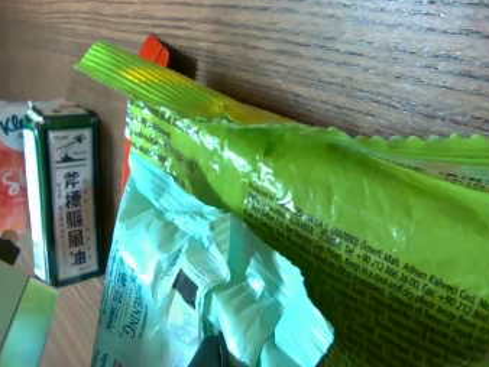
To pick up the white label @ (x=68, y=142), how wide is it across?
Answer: 22 millimeters.
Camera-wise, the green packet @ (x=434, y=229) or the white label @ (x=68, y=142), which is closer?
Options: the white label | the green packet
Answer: the green packet
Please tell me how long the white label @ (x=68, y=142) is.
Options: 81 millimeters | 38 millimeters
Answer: 81 millimeters
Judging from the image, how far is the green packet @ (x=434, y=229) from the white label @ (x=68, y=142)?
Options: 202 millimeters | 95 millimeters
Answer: 202 millimeters
